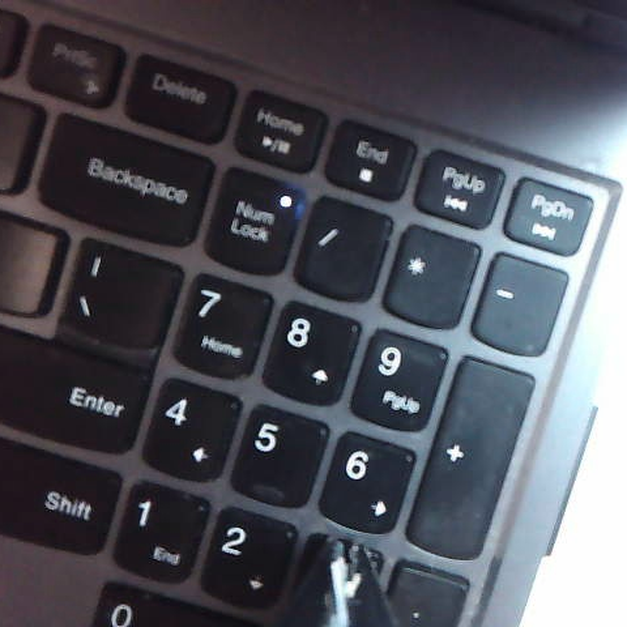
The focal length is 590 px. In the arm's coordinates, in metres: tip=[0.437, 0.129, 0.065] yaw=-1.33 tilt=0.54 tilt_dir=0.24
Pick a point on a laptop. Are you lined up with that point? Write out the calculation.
Laptop: at (289, 241)
Where the gripper would land: (345, 528)
Gap right in the image ≈ -0.011 m
Gap up in the image ≈ 0.049 m
Image right, in the arm's axes = (cos(yaw), sin(yaw)) = (cos(-1.33), sin(-1.33)) = (0.238, -0.971)
Image up, in the arm's axes = (-sin(yaw), cos(yaw)) = (0.971, 0.238)
Move = gap right × image right + gap up × image up = -0.011 × (0.238, -0.971) + 0.049 × (0.971, 0.238) = (0.045, 0.022) m
Target = tip + move = (0.437, 0.129) + (0.045, 0.022) = (0.482, 0.151) m
Distance to move = √(0.045² + 0.022²) = 0.050 m
Lined up (within 0.02 m)? 0.050 ≥ 0.02, so no
